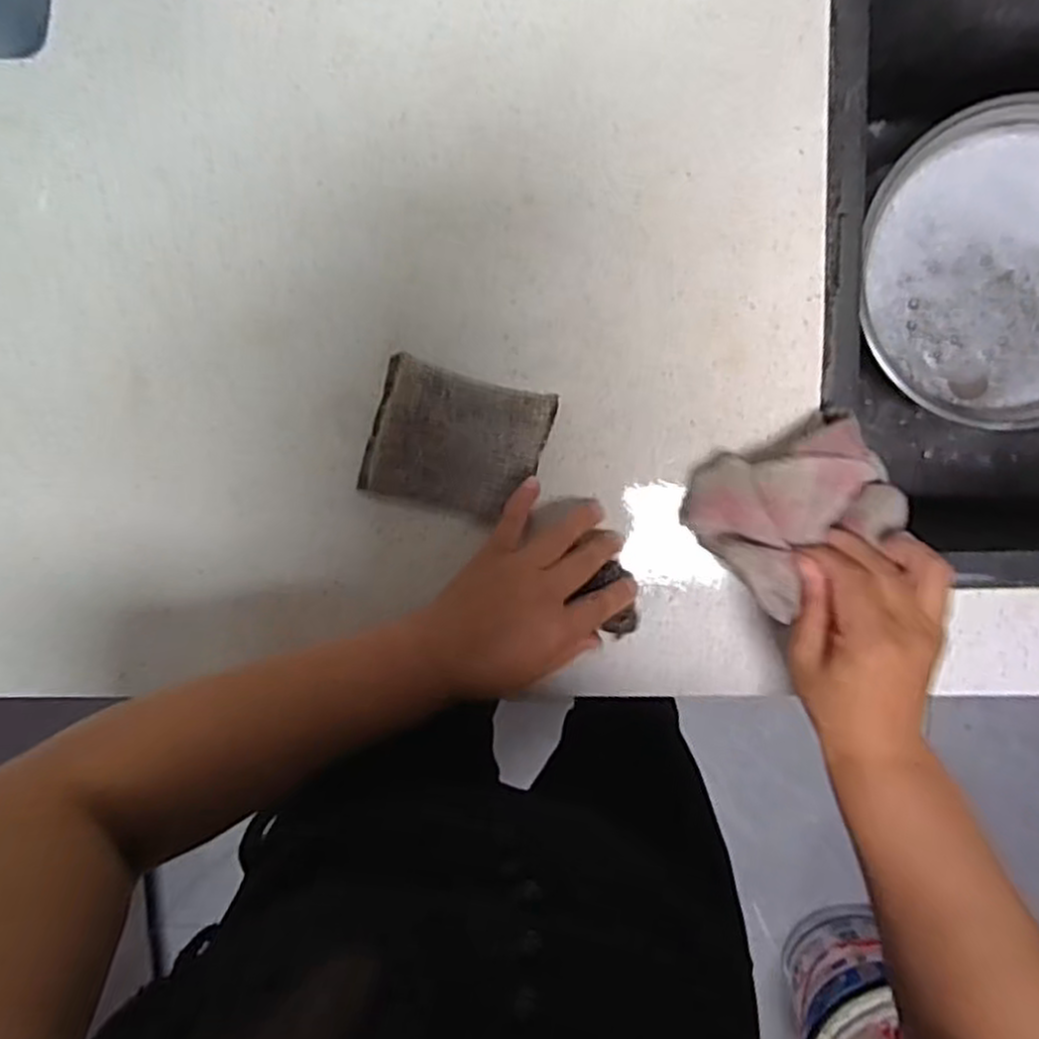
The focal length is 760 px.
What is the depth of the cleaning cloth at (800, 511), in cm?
47.6
